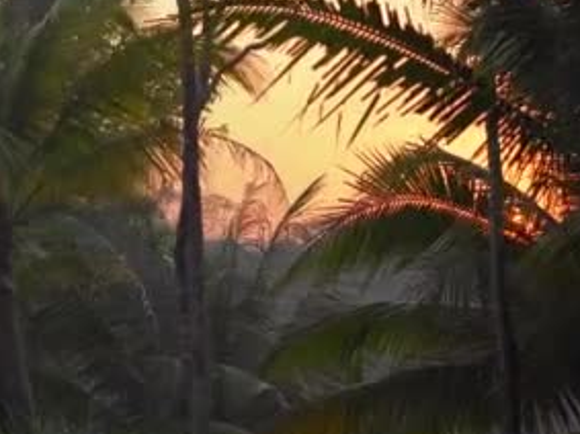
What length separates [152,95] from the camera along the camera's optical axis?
18978 mm

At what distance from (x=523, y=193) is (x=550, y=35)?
2.15 meters

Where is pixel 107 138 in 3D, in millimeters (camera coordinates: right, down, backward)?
(-1746, -755, -19276)

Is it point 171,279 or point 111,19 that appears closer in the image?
point 111,19

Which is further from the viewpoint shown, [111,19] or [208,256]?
[208,256]

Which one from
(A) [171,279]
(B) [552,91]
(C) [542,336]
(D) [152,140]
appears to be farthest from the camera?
(A) [171,279]

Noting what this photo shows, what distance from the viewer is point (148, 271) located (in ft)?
90.8

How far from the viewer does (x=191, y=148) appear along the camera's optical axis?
1644 centimetres

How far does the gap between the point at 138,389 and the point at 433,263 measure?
1247cm

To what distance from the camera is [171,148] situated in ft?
62.5

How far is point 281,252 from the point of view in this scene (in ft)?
91.7

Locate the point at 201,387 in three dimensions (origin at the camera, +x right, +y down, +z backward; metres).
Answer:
(-0.71, 1.39, -16.34)

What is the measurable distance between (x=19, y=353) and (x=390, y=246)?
7257mm

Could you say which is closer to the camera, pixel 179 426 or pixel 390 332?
pixel 390 332

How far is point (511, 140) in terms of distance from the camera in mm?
11545

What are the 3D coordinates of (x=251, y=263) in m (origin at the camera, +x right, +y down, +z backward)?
(-0.56, 0.66, -28.94)

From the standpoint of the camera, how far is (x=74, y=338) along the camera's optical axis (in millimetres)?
26188

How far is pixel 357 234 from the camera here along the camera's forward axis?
45.9 ft

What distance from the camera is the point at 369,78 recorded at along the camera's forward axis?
11300mm

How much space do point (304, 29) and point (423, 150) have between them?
232 cm

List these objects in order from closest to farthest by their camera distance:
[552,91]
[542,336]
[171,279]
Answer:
[552,91] < [542,336] < [171,279]

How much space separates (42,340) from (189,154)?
33.9 ft

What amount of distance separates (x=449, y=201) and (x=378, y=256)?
34.7 inches
